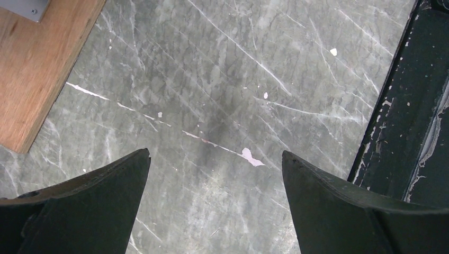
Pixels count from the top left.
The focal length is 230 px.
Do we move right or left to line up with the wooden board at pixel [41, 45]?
For the wooden board at pixel [41, 45], it's left.
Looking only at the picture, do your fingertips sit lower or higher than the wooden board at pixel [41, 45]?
The fingertips are lower in the picture.
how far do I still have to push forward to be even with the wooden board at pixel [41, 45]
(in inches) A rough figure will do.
Estimated 8 in.
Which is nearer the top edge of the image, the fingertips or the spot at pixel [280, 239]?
The fingertips are closer to the top edge than the spot at pixel [280, 239].
